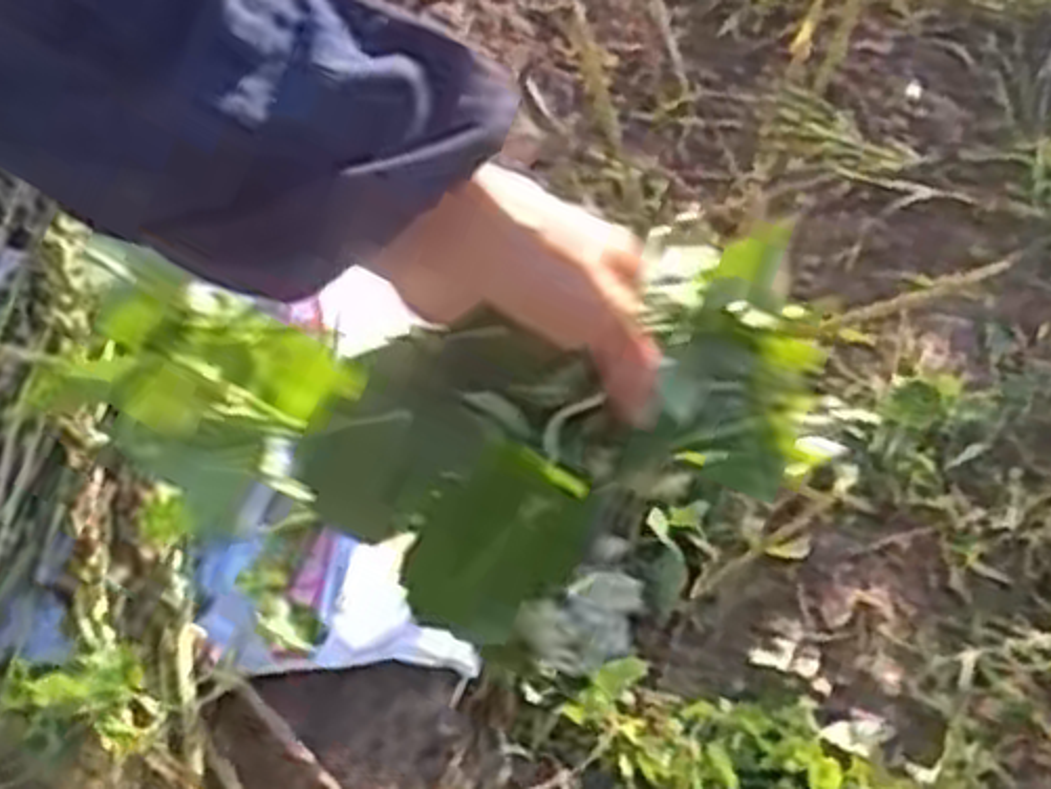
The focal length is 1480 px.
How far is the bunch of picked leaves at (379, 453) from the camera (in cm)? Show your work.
Endpoints: (27, 398), (826, 352)
Real span ~ 30.9 cm
Span in pixels = sqrt((826 - 27)**2 + (398 - 352)**2) = 800 px
Distance = focal length * real span / span in pixels = 1480 * 30.9 / 800 = 57.2 cm
